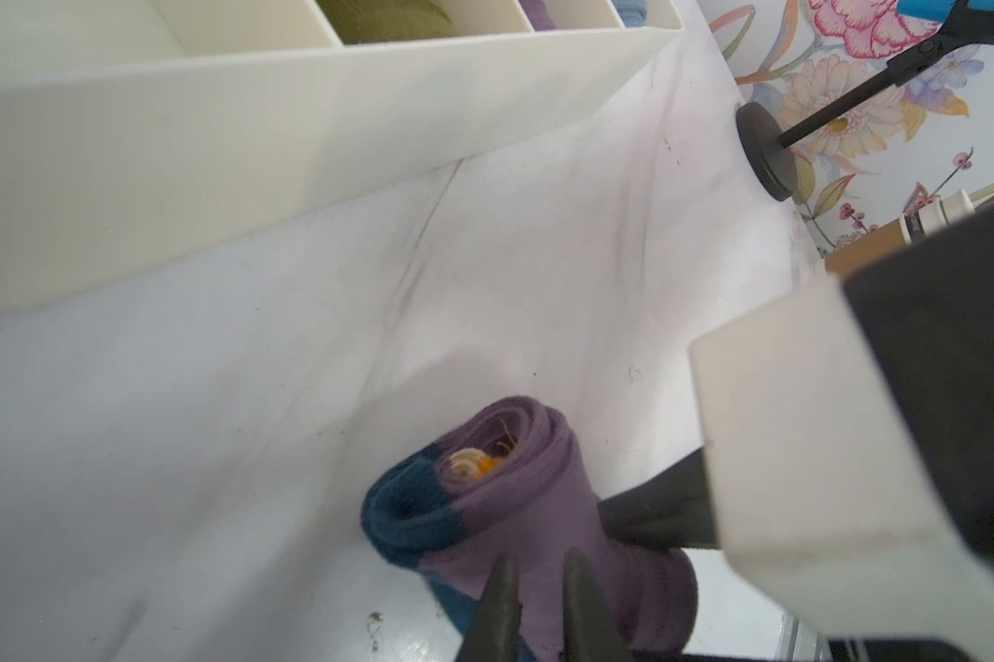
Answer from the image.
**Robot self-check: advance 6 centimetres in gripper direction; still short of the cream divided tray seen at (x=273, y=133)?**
No.

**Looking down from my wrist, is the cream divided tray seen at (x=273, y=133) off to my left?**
Yes.

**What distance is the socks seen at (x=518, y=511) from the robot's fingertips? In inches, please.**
0.7

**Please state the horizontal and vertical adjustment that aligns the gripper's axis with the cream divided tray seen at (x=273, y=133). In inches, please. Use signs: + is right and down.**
(-2.3, -3.3)

